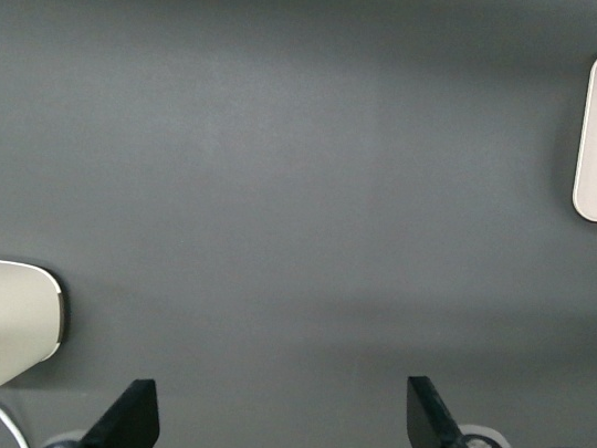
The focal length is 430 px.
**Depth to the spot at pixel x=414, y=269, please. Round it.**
23 inches.

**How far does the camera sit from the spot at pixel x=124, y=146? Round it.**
23 inches.

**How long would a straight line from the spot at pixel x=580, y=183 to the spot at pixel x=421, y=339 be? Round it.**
12 inches.

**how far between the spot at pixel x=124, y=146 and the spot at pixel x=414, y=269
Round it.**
16 inches.

